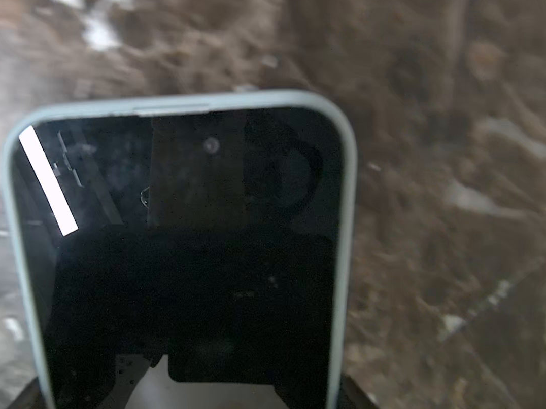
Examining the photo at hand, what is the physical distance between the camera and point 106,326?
3.19 inches

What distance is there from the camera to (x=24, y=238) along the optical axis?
2.81 inches

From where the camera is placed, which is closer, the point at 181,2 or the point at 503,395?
the point at 181,2

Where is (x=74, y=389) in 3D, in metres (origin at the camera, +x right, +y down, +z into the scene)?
(-0.053, 0.047, 0.082)

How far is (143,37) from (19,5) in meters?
0.03

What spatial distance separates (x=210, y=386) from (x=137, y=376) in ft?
0.07

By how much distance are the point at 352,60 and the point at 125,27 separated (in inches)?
2.03

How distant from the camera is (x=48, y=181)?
0.07m

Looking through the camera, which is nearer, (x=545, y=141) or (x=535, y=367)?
(x=545, y=141)

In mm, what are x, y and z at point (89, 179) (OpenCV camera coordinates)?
(-43, -5, 73)

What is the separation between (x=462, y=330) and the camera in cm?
11.4

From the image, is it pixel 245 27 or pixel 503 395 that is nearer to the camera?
pixel 245 27

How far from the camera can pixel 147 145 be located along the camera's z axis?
7.5 centimetres

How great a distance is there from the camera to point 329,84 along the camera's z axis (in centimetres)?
8.4

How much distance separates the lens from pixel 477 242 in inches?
4.21

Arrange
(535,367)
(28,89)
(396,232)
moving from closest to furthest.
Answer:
(28,89) < (396,232) < (535,367)

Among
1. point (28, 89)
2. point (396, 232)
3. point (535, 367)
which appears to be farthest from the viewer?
point (535, 367)

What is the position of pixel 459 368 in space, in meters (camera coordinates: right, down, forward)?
(0.053, 0.046, 0.118)

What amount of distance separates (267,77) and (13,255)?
0.242ft

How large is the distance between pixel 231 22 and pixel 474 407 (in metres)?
0.13

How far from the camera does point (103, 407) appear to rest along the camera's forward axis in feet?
0.28

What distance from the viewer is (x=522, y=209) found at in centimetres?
10.8

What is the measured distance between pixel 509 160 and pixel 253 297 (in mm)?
72
